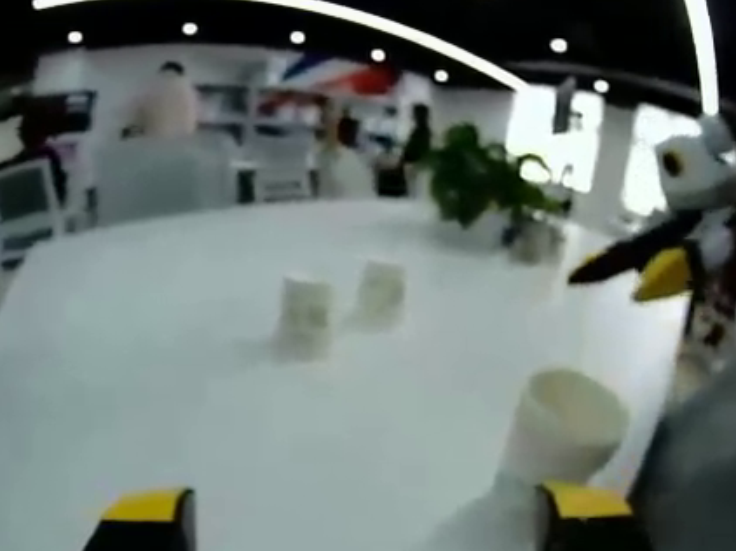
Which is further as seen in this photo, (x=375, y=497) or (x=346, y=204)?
(x=346, y=204)

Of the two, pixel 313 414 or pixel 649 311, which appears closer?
pixel 313 414

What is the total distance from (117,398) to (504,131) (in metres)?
6.231

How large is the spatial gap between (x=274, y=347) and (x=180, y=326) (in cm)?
13.4

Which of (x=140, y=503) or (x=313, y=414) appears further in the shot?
(x=313, y=414)

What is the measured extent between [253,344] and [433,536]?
28.4 cm

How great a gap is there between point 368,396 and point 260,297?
25.7 centimetres

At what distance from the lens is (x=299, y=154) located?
9.916 ft

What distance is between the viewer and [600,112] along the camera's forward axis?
422.8 cm

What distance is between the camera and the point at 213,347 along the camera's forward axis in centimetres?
38.7

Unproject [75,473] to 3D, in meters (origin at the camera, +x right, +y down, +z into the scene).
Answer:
(-0.230, 0.144, 0.191)

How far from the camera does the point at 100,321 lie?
16.06 inches

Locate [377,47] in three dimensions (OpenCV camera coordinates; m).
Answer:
(0.186, -3.816, 5.360)

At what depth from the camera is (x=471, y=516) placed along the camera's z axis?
0.707 ft

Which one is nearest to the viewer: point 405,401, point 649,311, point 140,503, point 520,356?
point 140,503

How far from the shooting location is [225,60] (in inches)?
167.94

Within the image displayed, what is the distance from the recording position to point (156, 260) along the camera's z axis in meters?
0.640

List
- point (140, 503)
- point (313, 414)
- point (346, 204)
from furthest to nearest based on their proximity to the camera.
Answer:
point (346, 204) → point (313, 414) → point (140, 503)

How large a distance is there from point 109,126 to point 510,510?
5156 mm

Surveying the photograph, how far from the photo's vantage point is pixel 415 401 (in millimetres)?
337

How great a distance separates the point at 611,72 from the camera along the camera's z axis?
3.460 m

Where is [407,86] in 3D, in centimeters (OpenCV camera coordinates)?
(69.1, -332.7, 588.6)

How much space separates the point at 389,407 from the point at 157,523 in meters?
0.276
